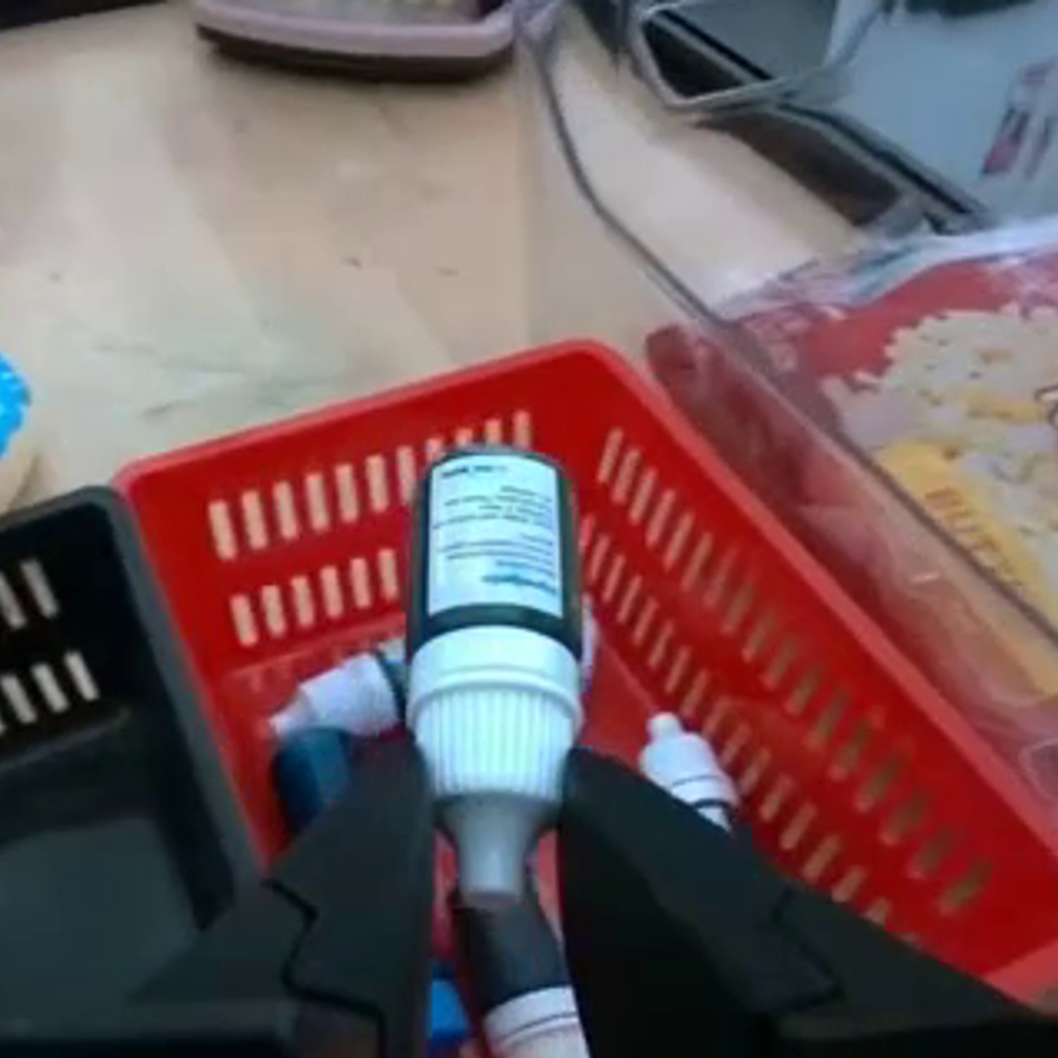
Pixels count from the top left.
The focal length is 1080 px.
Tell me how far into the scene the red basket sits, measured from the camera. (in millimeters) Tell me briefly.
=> Seen from the camera, the red basket lies at a depth of 181 millimetres.
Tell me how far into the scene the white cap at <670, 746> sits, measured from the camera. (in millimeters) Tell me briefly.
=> Seen from the camera, the white cap at <670, 746> lies at a depth of 220 millimetres.
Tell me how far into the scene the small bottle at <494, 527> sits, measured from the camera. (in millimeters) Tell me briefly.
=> Seen from the camera, the small bottle at <494, 527> lies at a depth of 119 millimetres.
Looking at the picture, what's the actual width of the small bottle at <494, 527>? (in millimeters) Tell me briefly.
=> Side to side, the width of the small bottle at <494, 527> is about 18 millimetres.
